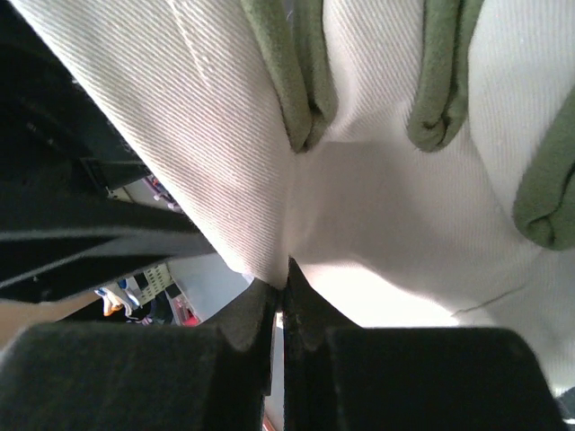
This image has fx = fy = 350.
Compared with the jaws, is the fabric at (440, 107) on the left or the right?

Right.

